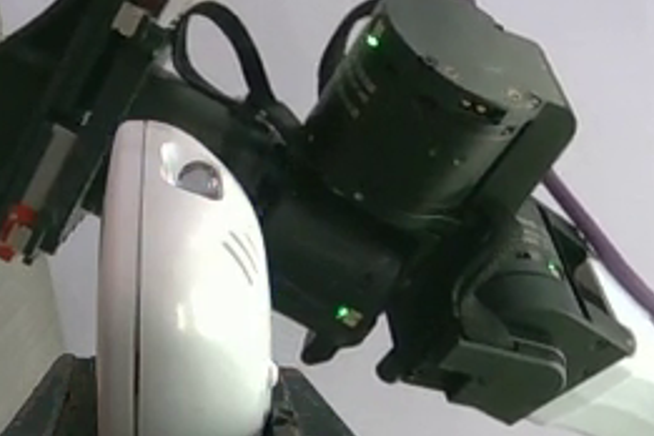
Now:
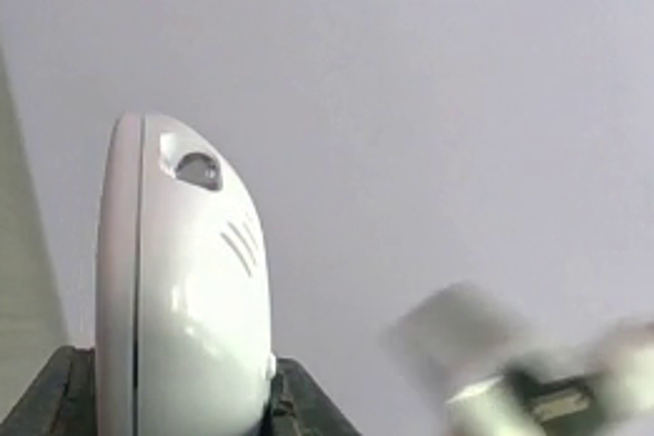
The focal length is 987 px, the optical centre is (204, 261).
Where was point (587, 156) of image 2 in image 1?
out of view
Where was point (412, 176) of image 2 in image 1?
out of view
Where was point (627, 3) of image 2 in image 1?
out of view
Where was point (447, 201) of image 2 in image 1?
out of view
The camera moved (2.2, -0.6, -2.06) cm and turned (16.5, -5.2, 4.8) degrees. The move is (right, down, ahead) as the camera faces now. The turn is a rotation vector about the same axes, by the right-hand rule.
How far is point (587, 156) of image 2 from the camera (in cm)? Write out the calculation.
Match in image 1: out of view, so can't triangulate
Depth by eye ≈ 78.6 cm
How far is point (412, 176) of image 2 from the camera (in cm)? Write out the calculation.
Match in image 1: out of view, so can't triangulate
Depth by eye ≈ 80.0 cm
